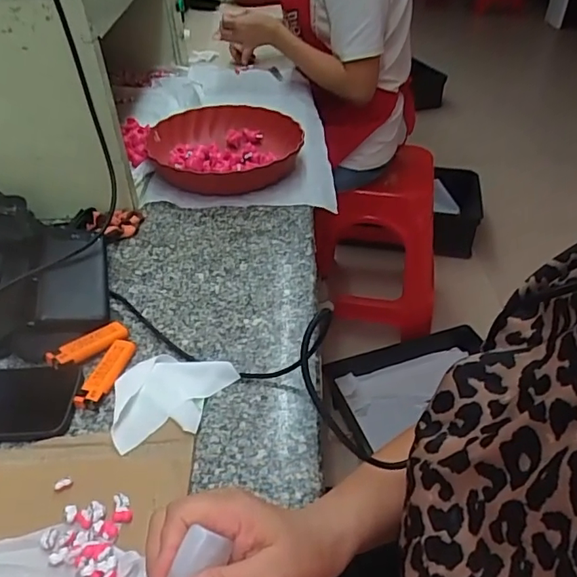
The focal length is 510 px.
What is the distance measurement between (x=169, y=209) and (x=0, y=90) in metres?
0.25

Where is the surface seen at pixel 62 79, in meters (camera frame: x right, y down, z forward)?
(-0.279, -0.258, 0.634)

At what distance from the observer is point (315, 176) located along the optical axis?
82.1 centimetres

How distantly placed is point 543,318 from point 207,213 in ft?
1.71

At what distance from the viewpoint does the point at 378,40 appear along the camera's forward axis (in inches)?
40.02

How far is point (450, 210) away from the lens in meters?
1.91

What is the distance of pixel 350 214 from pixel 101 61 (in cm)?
78.4

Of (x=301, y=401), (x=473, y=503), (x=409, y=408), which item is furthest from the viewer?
(x=409, y=408)

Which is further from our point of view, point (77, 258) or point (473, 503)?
point (77, 258)

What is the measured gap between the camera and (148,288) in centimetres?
61.5

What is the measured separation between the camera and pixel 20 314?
553 mm

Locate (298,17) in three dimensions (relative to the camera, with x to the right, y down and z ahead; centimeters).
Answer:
(2.2, -57.5, 108.6)

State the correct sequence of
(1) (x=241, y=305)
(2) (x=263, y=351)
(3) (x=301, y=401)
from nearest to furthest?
(3) (x=301, y=401), (2) (x=263, y=351), (1) (x=241, y=305)

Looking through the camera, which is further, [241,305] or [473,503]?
[241,305]

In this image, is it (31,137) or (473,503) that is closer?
(473,503)

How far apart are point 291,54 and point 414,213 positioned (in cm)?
53.3

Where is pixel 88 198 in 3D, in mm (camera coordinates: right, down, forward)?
(-281, -126, 722)

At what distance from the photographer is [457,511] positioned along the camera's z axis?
27.1 centimetres

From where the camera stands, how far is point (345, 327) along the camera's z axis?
4.844 ft

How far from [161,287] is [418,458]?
15.83 inches

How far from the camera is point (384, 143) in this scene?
1229 millimetres

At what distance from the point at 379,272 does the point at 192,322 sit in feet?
4.42

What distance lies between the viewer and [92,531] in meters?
0.38
